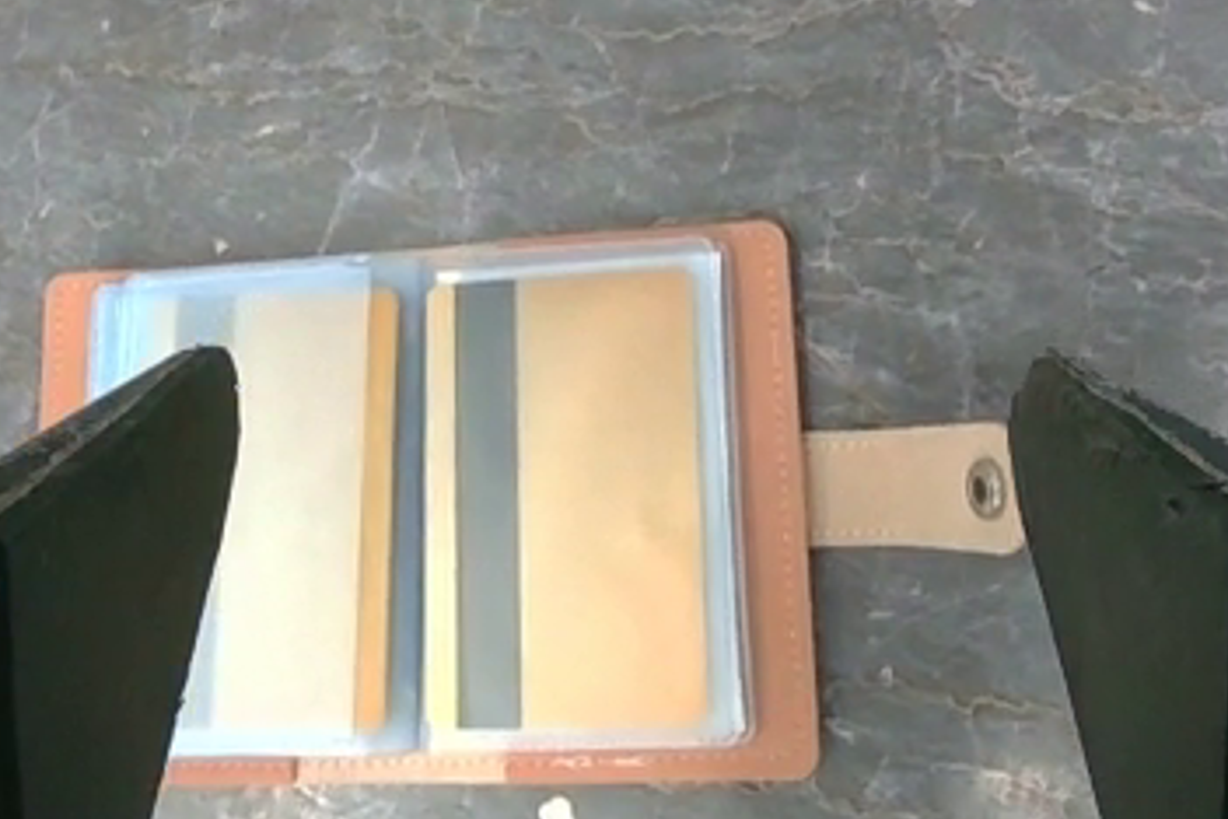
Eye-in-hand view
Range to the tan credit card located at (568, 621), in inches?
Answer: 10.1 in
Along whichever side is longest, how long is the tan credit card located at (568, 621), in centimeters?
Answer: 8.6 cm
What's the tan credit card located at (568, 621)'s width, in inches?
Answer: 2.1 in
